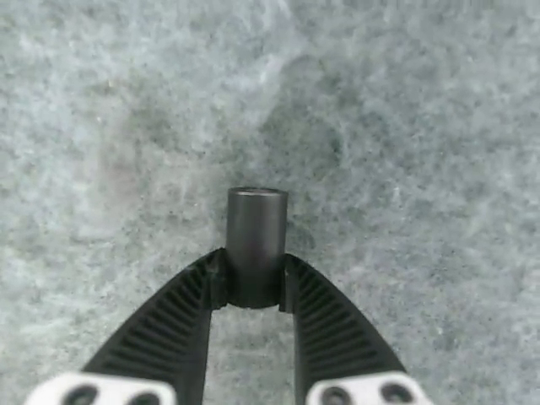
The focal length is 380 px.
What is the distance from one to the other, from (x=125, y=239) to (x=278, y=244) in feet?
0.19

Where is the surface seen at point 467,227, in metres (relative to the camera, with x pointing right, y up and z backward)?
(0.065, -0.008, -0.131)

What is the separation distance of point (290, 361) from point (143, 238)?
70 millimetres

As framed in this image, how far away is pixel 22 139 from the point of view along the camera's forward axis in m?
0.13

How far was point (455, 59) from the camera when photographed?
121 millimetres

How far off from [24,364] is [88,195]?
0.07 metres

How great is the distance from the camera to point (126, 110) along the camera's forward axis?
126 mm

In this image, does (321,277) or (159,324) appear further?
(321,277)

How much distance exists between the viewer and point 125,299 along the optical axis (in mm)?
139

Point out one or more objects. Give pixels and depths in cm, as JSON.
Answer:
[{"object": "sleeve", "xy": [256, 232], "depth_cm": 11.4}]

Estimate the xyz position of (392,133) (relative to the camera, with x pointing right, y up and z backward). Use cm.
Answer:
(3.8, 2.3, -12.5)

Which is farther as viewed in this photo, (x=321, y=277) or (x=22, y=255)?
(x=22, y=255)

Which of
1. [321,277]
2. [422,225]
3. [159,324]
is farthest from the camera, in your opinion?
[422,225]

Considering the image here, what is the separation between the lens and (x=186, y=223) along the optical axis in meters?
0.13

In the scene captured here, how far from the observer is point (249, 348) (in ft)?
0.46

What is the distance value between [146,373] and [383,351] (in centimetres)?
5.0

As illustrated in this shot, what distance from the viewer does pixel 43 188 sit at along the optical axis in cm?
13.2

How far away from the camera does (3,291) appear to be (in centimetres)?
13.9
